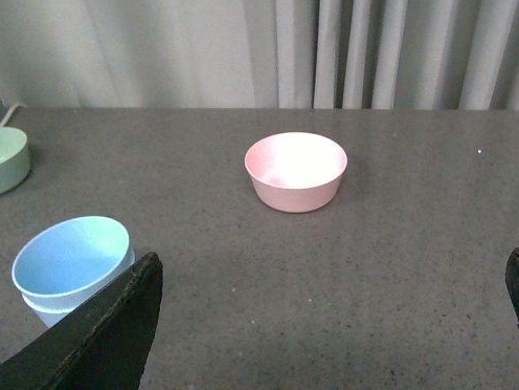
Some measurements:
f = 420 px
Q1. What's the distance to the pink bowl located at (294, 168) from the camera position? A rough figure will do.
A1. 54cm, roughly.

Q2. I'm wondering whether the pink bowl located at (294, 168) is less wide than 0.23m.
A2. yes

